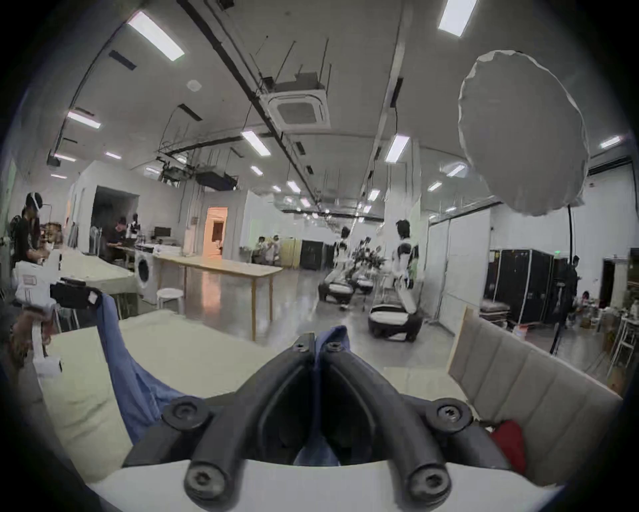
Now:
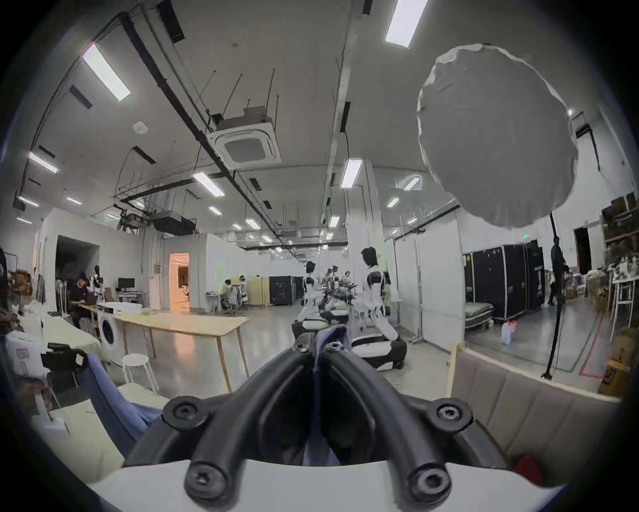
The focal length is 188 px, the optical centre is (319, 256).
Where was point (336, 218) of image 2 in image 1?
[376, 192]
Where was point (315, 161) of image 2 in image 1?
[363, 132]
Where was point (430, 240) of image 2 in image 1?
[462, 226]
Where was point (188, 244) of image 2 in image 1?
[228, 199]
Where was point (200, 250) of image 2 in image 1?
[239, 206]
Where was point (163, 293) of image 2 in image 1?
[197, 244]
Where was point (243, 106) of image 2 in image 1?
[295, 72]
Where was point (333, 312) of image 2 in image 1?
[358, 281]
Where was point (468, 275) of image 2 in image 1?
[493, 272]
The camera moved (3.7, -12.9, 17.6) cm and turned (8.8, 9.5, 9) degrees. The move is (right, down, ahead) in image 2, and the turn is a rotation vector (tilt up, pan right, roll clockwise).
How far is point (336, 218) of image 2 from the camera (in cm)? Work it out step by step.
Same point in image 1: (376, 192)
Lens distortion: small
Without the rotation = (376, 192) rotated by (-8.8, -9.5, -9) degrees = (334, 219)
Parallax in x = 334 − 336 = -2 px, too small to triangulate
Depth ≈ 673.5 cm
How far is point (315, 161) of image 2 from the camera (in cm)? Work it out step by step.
Same point in image 1: (363, 132)
Lens distortion: too large to triangulate
Depth ≈ 579.9 cm
